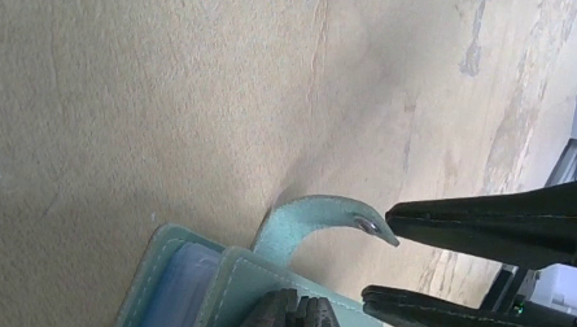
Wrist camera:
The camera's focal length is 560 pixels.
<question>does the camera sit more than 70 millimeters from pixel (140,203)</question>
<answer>yes</answer>
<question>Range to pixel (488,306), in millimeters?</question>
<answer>483 millimeters</answer>
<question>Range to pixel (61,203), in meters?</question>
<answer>0.119 meters</answer>
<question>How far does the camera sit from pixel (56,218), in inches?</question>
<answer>4.7 inches</answer>
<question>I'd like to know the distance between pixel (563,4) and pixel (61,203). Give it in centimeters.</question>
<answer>45.8 centimeters</answer>
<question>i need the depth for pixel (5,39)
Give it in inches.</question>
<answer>4.1 inches</answer>
